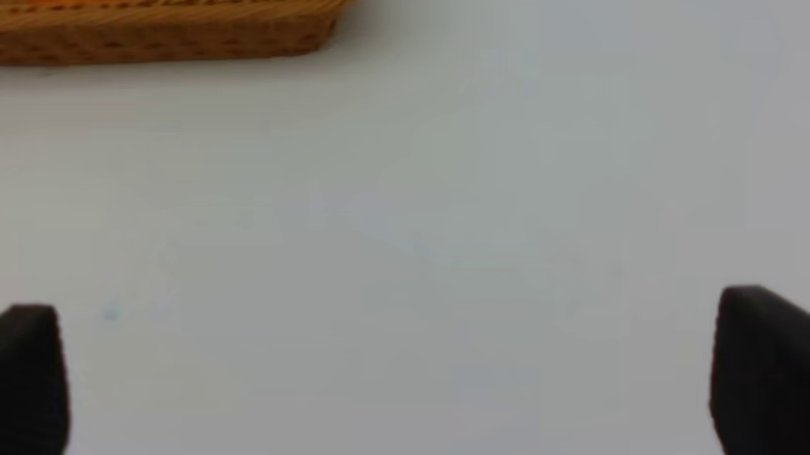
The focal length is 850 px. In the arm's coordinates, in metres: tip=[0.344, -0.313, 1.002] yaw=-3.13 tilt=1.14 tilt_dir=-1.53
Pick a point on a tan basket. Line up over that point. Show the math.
Tan basket: pixel (152, 37)
Going straight down, the gripper lands: below the image
Offset right in the image ≈ -0.131 m
Offset up in the image ≈ 0.333 m
Image right, in the arm's axes = (cos(yaw), sin(yaw)) = (cos(-3.13), sin(-3.13)) = (-1.000, -0.012)
Image up, in the arm's axes = (-sin(yaw), cos(yaw)) = (0.012, -1.000)
Move = offset right · image right + offset up · image up = -0.131 · (-1.000, -0.012) + 0.333 · (0.012, -1.000) = (0.135, -0.331) m
Target = tip + move = (0.344, -0.313) + (0.135, -0.331) = (0.479, -0.644) m
Length of the move = √(0.135² + (-0.331)²) = 0.357 m
Lined up to begin with (within 0.02 m)? 0.357 ≥ 0.02, so no
